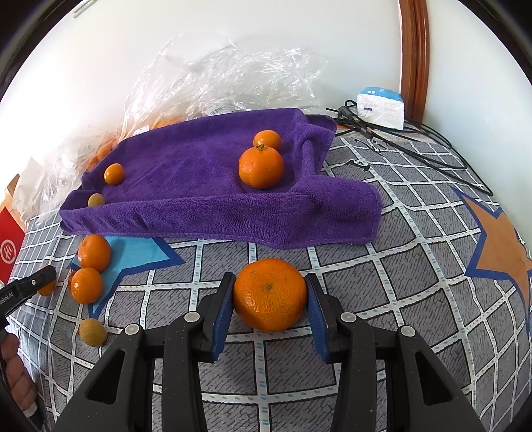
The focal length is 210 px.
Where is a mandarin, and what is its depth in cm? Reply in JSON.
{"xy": [270, 290], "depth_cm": 9.5}
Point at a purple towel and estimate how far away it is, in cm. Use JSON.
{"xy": [182, 188], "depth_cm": 20.6}
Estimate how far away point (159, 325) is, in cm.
11.3
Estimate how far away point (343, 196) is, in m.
0.13
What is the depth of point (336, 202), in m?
0.13
